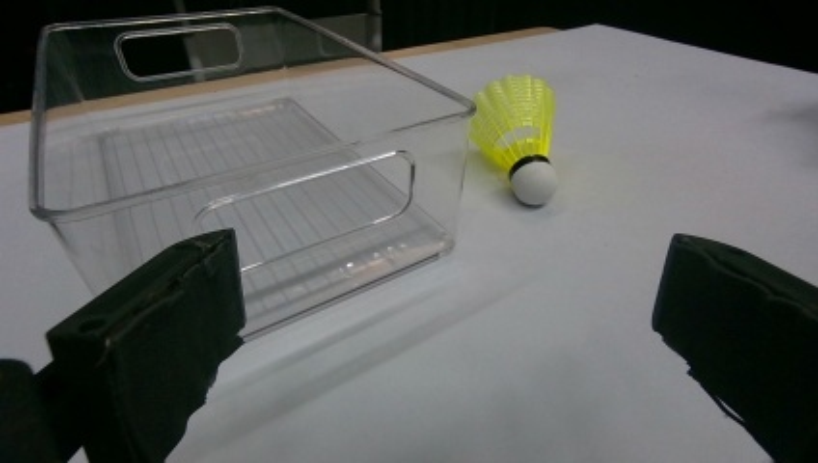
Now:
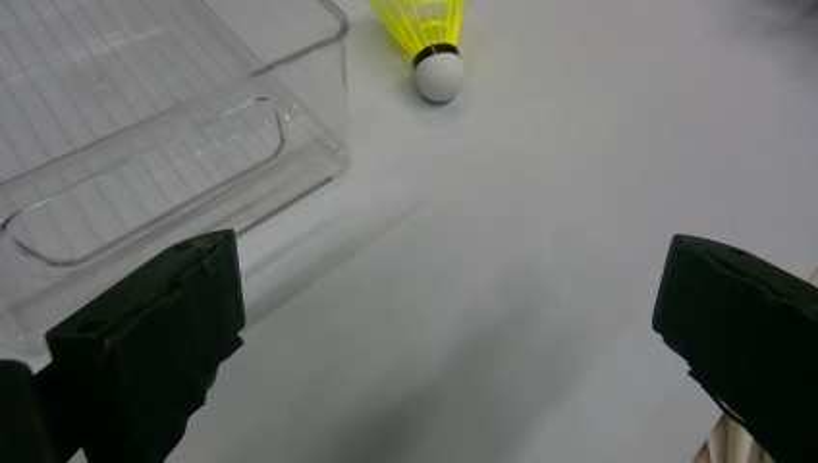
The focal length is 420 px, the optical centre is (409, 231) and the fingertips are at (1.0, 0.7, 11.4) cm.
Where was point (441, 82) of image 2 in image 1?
[537, 185]
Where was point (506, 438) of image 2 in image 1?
out of view
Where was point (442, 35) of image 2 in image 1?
[536, 149]
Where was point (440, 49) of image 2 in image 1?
[535, 159]
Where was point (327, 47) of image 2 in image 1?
[459, 117]
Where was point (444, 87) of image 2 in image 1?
[539, 191]
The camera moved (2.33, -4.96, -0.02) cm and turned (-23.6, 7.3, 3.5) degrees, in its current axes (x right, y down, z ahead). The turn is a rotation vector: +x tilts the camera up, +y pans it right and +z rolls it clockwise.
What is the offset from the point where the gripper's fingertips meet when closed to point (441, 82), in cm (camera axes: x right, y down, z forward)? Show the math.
Match in image 1: (537, 185)
Lens distortion: small
Without the rotation = (537, 185) rotated by (23.6, -7.3, -3.5) degrees = (485, -13)
Shift in y = -13 - 82 = -95 px
Pixels from centre = -13 - 231 = -244 px
Depth = (focal length · move down - pixels from centre · move ahead) / shift = (420 · (-4.96) - (-244) · (-0.02)) / (-95) = (-2083.2 - 4.88) / (-95) = -2088.08 / (-95) = 22.0 cm
Right of the camera = (x - centre x) · depth / focal length = (441 - 409) · 22.0 / 420 = 1.7 cm
Down from the camera = (y - centre y) · depth / focal length = (82 - 231) · 22.0 / 420 = -7.8 cm
From the fingertips = (right, down, depth) - fingertips = (1.7, -7.8, 22.0) - (1.0, 0.7, 11.4) = (0.7, -8.5, 10.6) cm
Between the fingers? no
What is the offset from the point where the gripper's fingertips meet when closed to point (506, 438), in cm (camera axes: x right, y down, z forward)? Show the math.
Match in image 1: out of view, so can't triangulate
Estimated depth ≈ 16.0 cm
Right of the camera = (x - centre x) · depth / focal length = (506 - 409) · 16.0 / 420 = 3.7 cm
Down from the camera = (y - centre y) · depth / focal length = (438 - 231) · 16.0 / 420 = 7.9 cm
From the fingertips = (right, down, depth) - fingertips = (3.7, 7.9, 16.0) - (1.0, 0.7, 11.4) = (2.7, 7.2, 4.6) cm
Between the fingers? no
